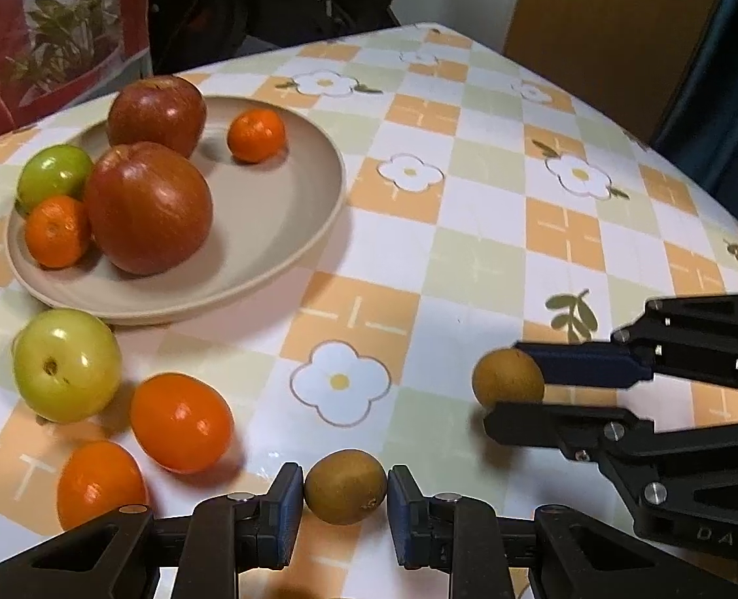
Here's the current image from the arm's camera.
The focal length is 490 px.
Question: How much more distant than the point at (x=35, y=33) is the point at (x=351, y=16)?
Answer: 13.1in

Question: dist the point at (x=206, y=545) to the point at (x=351, y=16)?
Answer: 47.5in

Question: i need the depth for the point at (x=710, y=371)
Answer: 6.2in

Question: Depth estimate for the point at (x=335, y=291), please.
Answer: 9.6in

Question: Quick one: depth of the point at (x=148, y=74)?
Answer: 45.0in

Question: Of the point at (x=227, y=430) and the point at (x=206, y=545), which one is farther from the camera?
Answer: the point at (x=227, y=430)

Question: Could you tell me how far apart the point at (x=148, y=74) and the point at (x=335, y=291) really are?
Answer: 48.8in

